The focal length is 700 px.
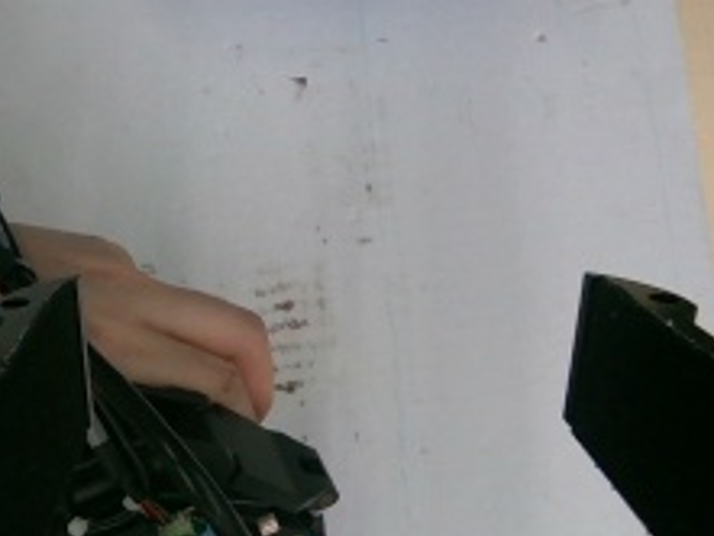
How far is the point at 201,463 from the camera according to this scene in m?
0.20

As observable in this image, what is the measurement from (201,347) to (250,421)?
0.03 metres

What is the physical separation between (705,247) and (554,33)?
0.16 metres

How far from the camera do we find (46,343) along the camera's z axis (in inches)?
3.34

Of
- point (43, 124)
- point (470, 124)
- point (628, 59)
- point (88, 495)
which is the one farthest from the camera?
point (628, 59)

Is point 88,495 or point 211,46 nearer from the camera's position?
point 88,495

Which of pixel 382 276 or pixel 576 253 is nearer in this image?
pixel 382 276

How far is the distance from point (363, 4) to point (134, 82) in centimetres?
15.0

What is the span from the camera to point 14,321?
0.08 metres

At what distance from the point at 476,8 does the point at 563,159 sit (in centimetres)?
11.0

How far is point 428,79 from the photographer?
0.44 m

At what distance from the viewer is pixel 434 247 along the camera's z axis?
429 millimetres

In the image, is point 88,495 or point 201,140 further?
point 201,140

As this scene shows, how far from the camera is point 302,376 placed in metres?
0.40

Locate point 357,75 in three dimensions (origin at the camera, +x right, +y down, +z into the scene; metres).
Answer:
(-0.001, -0.117, 0.434)

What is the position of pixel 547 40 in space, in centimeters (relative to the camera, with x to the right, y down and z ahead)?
(11.8, -14.4, 46.6)

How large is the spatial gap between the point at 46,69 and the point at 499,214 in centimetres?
28.4

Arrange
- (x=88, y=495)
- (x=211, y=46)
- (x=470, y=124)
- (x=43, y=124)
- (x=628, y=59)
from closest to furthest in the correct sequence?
(x=88, y=495) → (x=43, y=124) → (x=211, y=46) → (x=470, y=124) → (x=628, y=59)

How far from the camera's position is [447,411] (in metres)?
0.41

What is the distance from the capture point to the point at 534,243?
1.452 ft

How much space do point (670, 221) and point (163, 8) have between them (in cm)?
33.7

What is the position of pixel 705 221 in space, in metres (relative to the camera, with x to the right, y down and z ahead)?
(0.213, -0.029, 0.469)

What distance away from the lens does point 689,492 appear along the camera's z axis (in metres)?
0.09
